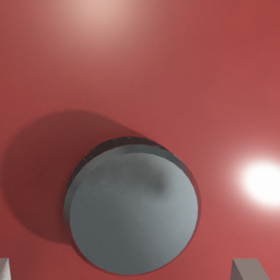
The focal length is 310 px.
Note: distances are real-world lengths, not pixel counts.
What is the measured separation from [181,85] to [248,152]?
2.81 inches

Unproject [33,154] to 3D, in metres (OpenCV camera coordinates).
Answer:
(-0.070, 0.009, 0.203)

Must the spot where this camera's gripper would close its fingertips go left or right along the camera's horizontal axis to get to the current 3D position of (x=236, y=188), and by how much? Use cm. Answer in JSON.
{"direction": "right", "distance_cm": 7.9}

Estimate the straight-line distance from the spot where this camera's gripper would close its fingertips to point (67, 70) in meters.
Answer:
0.128

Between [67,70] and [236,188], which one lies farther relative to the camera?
[236,188]

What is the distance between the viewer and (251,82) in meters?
0.221

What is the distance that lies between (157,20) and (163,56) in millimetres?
22

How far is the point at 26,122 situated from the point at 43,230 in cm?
7.5

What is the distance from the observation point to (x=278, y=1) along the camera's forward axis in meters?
0.213

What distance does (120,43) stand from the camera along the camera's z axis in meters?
0.200

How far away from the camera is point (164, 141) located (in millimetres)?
218

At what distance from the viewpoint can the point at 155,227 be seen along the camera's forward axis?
0.190m

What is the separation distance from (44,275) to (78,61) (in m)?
0.150

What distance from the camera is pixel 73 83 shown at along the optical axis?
199 mm

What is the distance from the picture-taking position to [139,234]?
18.9cm

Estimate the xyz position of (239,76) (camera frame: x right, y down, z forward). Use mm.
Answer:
(69, -44, 219)

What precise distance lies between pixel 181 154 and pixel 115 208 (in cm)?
6.5

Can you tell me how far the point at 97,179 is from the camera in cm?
17.8

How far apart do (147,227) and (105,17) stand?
13.2 cm

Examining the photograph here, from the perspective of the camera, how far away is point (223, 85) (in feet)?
0.714

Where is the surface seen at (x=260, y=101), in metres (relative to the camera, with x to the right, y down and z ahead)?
(0.086, -0.027, 0.225)
